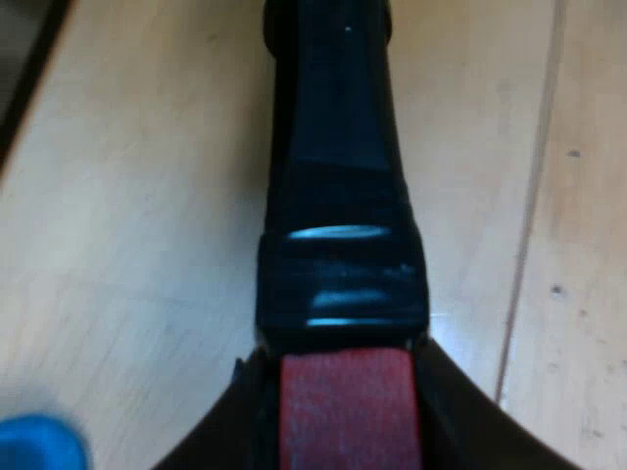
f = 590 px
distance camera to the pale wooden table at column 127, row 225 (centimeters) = 28.6
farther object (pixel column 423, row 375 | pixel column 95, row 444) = pixel column 95, row 444
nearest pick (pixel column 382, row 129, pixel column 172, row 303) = pixel column 382, row 129
